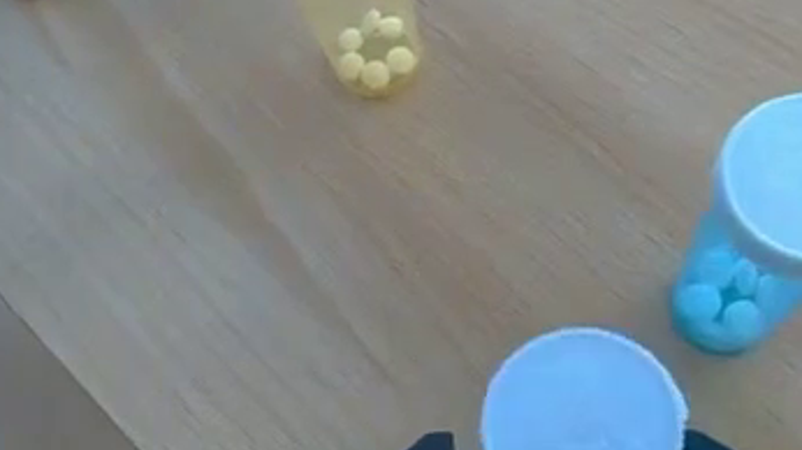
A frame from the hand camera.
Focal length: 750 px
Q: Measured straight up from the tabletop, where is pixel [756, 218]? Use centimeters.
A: Pixel [756, 218] is 6.2 cm above the tabletop.
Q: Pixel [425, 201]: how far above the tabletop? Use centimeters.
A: Pixel [425, 201] is 0.0 cm above the tabletop.
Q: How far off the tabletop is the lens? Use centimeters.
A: The lens's height over the tabletop is 15.8 cm.
